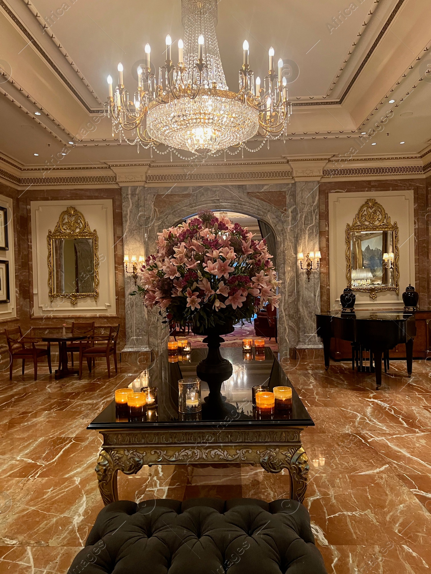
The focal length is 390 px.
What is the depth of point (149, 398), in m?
2.24
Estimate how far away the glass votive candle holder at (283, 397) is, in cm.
208.6
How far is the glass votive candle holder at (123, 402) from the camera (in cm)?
210.9
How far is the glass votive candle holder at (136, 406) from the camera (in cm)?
205.9
